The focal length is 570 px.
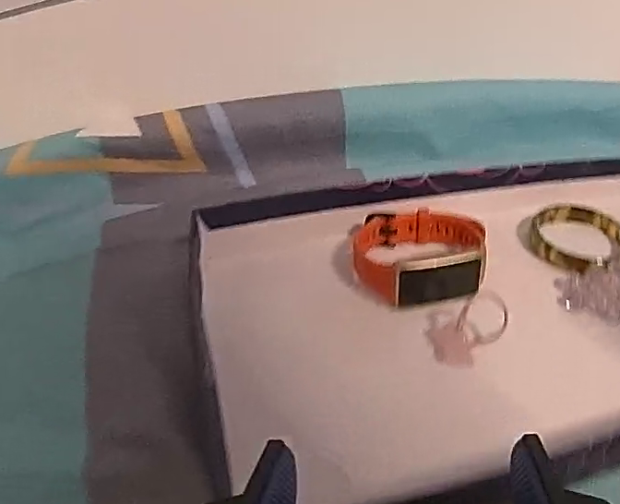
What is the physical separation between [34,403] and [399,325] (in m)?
0.171

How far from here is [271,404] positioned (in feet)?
0.719

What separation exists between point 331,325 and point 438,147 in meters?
0.209

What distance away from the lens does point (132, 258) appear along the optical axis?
12.17 inches

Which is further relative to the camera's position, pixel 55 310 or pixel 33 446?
pixel 55 310

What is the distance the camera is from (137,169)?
38.3 cm

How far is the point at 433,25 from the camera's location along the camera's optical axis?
38.6cm

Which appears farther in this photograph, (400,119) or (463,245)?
(400,119)

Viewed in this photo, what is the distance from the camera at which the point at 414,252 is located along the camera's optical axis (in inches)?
11.71

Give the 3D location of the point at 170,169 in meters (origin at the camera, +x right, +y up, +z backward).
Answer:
(-0.099, 0.058, -0.388)

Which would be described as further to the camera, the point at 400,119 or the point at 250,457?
the point at 400,119

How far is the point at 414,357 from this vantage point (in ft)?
0.772

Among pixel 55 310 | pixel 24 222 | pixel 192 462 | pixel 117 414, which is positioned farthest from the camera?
pixel 24 222

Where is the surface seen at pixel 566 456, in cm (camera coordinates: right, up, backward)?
(8.0, -6.4, -15.7)

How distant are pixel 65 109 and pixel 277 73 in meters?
0.153

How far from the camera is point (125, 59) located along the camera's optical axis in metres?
0.360

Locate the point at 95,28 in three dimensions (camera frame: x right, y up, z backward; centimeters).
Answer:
(-14.8, 15.1, -34.4)

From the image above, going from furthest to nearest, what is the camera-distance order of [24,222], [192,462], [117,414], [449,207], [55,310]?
[24,222], [449,207], [55,310], [117,414], [192,462]

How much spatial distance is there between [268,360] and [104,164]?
21.3 cm

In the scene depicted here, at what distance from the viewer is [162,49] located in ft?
1.188

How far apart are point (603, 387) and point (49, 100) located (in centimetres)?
38.1

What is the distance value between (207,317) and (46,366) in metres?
0.083

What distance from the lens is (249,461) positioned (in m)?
0.198
